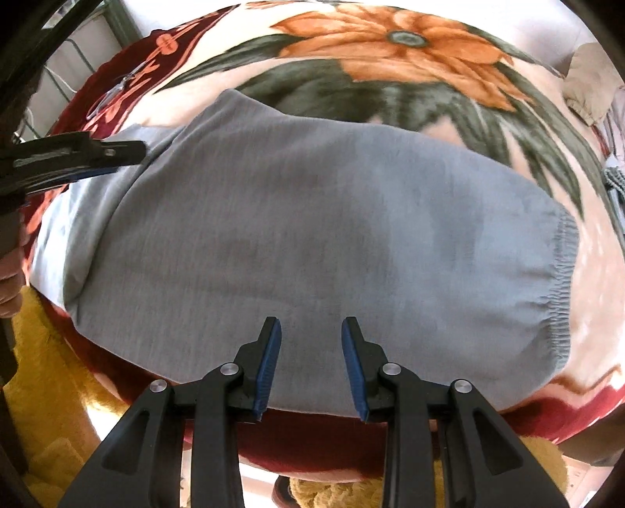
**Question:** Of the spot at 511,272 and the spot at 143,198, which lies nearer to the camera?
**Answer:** the spot at 511,272

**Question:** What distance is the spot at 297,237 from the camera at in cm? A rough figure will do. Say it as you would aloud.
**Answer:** fourteen centimetres

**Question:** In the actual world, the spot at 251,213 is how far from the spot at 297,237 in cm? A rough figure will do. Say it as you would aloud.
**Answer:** three centimetres

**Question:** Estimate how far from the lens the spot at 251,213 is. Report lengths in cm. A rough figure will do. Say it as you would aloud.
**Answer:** fifteen centimetres

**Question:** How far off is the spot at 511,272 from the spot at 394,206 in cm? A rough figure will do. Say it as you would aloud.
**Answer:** nine centimetres

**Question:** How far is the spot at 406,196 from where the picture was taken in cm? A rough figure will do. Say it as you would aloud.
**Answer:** thirteen centimetres

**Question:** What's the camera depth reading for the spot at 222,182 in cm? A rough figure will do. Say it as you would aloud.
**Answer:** fifteen centimetres

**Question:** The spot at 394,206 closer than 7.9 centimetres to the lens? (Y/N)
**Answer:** N

